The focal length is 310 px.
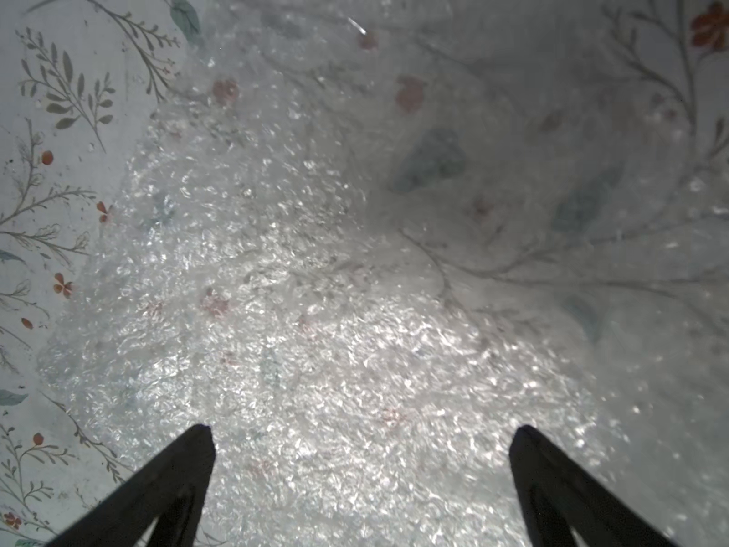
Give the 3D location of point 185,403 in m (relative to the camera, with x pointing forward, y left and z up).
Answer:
(0.176, 0.102, -0.069)

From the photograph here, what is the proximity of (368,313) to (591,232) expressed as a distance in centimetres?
9.5

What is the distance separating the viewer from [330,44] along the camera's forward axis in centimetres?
11.8

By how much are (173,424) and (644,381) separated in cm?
23.9

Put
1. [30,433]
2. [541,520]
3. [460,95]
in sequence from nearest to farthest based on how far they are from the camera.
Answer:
[541,520]
[460,95]
[30,433]

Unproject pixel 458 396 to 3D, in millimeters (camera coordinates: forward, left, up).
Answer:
(144, -44, -54)

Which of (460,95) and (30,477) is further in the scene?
(30,477)

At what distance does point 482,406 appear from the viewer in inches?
5.66

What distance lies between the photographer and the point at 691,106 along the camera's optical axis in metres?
0.103

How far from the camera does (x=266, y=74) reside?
0.125m

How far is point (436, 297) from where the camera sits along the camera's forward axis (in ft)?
0.443

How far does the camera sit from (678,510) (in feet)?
0.457

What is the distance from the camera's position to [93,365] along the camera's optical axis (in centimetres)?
18.1

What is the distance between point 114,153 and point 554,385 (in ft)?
0.742

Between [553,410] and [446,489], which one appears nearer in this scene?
[553,410]

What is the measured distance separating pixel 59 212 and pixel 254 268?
110mm

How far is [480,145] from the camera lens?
11.7 cm

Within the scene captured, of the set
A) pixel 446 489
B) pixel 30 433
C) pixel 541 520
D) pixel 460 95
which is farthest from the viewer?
pixel 30 433

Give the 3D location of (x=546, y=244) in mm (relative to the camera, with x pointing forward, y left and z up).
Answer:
(122, -73, 11)

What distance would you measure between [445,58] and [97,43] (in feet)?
0.496

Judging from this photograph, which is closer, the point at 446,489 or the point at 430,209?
the point at 430,209

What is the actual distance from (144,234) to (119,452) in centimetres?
13.8

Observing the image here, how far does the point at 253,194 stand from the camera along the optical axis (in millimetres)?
138
